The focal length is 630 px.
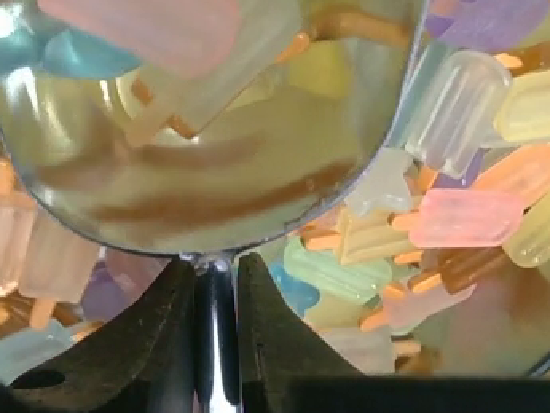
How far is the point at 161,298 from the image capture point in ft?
0.352

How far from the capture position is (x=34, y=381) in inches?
2.79

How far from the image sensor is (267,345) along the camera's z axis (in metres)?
0.090

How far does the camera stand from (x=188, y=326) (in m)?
0.107

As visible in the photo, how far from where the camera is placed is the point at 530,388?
35 mm

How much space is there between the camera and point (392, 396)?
34mm

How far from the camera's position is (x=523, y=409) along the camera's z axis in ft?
0.113

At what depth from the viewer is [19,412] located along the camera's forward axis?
0.122 feet

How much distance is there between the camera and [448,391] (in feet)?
0.114
